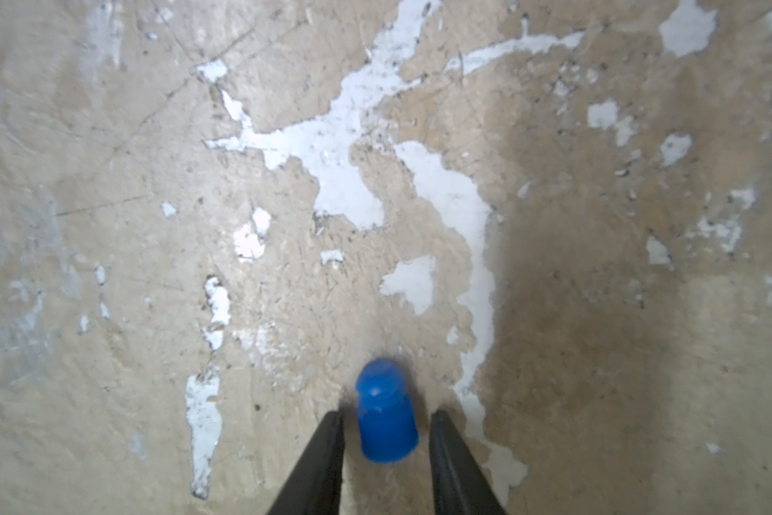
- the blue stopper seen at x=385, y=419 in-plane end effector correction: Left by 0 mm, up by 11 mm.
